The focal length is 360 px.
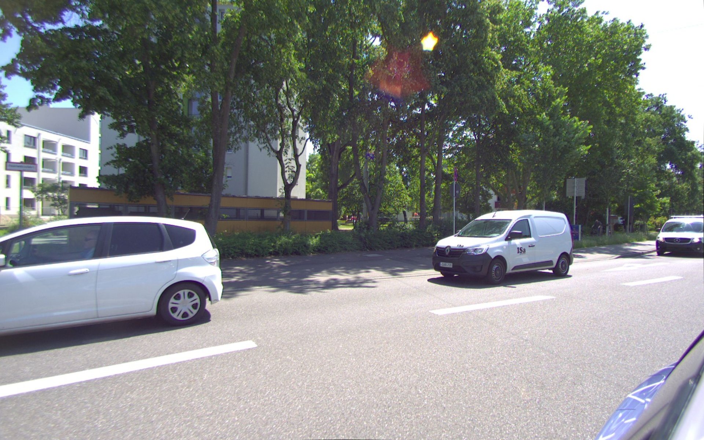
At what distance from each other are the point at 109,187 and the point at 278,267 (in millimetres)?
6459

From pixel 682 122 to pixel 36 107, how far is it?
195ft

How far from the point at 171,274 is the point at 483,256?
6.52 m

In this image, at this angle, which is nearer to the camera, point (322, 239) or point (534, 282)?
point (534, 282)

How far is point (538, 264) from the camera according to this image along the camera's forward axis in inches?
366

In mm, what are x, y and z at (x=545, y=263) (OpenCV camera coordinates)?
(5143, 1192, 9454)

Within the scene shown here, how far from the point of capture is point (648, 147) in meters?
36.9

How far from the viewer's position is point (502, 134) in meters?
22.9

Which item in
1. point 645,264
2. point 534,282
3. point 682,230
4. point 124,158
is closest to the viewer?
point 534,282

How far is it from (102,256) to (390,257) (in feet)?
32.0

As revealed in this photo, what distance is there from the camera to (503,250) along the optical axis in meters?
8.64

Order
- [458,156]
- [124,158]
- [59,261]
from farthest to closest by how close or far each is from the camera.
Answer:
1. [458,156]
2. [124,158]
3. [59,261]

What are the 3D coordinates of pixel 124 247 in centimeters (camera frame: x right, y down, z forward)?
(-339, 46, 553)

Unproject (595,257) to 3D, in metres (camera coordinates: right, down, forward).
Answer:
(10.20, 1.64, 14.96)

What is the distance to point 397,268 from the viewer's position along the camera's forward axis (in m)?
10.8

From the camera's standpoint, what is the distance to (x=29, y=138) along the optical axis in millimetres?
52097

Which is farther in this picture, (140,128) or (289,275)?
(140,128)

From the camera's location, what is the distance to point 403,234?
17.0 meters

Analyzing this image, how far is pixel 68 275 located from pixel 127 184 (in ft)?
26.7

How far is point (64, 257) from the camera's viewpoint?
489cm

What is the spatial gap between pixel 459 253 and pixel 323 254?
5.91 metres

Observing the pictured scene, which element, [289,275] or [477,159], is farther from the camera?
[477,159]

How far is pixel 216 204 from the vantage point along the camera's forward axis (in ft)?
50.6
